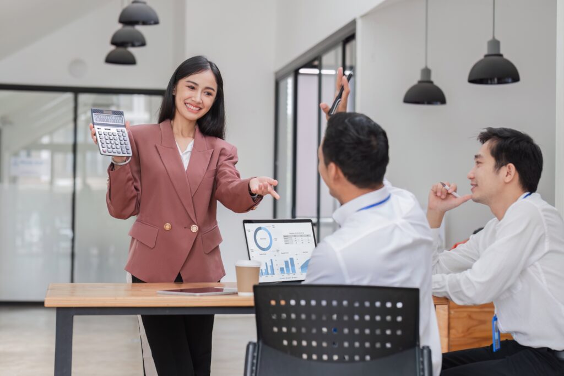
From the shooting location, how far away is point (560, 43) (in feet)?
8.29

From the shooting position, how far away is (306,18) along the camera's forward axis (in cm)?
617

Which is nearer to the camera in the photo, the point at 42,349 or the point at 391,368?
the point at 391,368

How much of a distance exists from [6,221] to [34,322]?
1.61 m

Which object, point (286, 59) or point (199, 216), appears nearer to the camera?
point (199, 216)

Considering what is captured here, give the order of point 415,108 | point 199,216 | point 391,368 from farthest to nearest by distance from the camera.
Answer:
1. point 415,108
2. point 199,216
3. point 391,368

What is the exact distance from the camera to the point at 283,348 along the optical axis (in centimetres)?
155

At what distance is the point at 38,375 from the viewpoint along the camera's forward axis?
4340 mm

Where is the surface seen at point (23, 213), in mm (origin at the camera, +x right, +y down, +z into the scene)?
(-2851, 286, 7688)

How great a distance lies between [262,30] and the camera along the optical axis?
734 cm

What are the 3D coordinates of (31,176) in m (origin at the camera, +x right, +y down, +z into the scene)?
(-2.76, -0.13, 7.68)

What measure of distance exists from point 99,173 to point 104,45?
1435 mm

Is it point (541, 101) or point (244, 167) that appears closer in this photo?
point (541, 101)

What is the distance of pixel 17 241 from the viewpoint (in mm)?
7703

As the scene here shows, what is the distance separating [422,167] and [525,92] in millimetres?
987

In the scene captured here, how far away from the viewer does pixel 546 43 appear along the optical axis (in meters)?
5.14

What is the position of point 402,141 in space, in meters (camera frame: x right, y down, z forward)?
(0.87, -0.33, 5.02)

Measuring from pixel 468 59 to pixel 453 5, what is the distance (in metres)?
0.41

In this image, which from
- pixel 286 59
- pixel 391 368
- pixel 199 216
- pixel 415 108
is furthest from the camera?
pixel 286 59

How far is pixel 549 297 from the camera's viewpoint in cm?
203

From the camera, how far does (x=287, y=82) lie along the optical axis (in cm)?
718

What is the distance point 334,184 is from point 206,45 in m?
5.80

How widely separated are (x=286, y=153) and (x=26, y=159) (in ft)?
9.55
